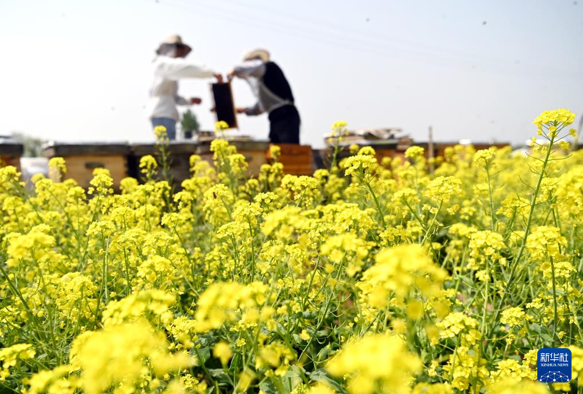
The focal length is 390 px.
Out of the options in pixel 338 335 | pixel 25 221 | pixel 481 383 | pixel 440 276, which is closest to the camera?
pixel 440 276

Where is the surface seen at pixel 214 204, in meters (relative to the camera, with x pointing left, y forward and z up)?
(0.47, 2.37, -0.05)

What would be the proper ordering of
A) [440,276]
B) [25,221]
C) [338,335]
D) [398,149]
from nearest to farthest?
1. [440,276]
2. [338,335]
3. [25,221]
4. [398,149]

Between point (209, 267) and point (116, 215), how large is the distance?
0.66 metres

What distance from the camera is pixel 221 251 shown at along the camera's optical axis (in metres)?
2.48

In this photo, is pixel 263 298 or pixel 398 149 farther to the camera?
pixel 398 149

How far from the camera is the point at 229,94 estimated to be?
648 cm

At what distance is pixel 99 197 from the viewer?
97.3 inches

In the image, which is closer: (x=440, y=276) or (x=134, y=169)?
(x=440, y=276)

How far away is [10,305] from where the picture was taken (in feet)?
6.57

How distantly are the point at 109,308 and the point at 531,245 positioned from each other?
59.6 inches

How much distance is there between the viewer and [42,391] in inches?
42.1

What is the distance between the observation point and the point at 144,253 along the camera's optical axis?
1.76 metres

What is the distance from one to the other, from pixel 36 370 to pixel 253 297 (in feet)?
4.65

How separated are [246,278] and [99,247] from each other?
1028 millimetres

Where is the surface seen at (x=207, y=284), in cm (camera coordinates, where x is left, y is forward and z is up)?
(48, 224, -50)

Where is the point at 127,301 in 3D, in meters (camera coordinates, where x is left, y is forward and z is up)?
(0.43, 1.02, -0.27)

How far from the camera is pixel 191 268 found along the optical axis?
2.17m

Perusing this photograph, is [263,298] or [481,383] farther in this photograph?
[481,383]

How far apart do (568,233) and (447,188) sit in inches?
46.3

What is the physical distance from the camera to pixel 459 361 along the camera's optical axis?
1.41 m

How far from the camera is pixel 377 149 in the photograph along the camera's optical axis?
6980mm

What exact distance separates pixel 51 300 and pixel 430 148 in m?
7.94
